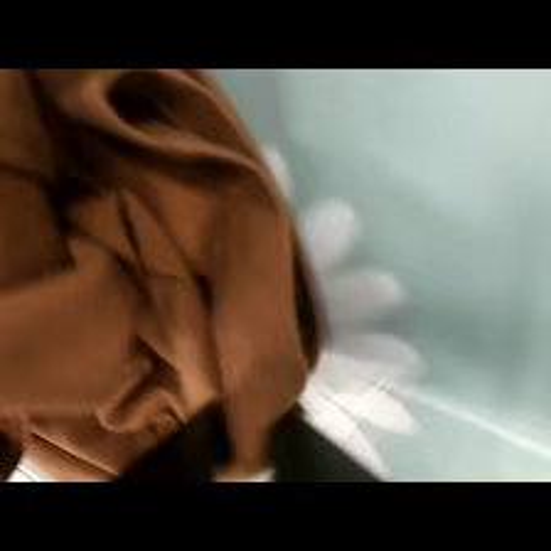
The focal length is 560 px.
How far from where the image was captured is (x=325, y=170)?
0.144 meters

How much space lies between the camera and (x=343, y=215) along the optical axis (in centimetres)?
14.7

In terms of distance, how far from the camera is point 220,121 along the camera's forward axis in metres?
0.140

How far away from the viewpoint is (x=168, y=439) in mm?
156

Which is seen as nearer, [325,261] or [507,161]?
[507,161]

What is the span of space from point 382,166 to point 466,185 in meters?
0.020

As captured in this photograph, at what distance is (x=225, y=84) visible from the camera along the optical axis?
0.148m

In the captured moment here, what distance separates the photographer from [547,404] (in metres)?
0.137

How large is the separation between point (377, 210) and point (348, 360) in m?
0.053

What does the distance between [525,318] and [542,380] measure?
0.017 m

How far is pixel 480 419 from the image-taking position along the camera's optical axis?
0.152 meters

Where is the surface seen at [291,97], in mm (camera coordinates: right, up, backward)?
(13, 52, -139)

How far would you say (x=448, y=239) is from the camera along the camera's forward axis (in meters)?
0.132

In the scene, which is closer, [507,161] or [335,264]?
[507,161]

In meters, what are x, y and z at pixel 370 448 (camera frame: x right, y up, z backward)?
(0.044, -0.048, -0.188)

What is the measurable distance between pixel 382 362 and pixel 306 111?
0.074 m

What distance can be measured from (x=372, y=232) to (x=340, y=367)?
50mm

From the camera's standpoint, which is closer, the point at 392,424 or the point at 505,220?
the point at 505,220

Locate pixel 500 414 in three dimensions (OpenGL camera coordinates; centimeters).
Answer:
(6.8, -2.8, -14.7)

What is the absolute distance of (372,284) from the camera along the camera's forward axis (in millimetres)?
153

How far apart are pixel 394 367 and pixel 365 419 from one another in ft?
0.088
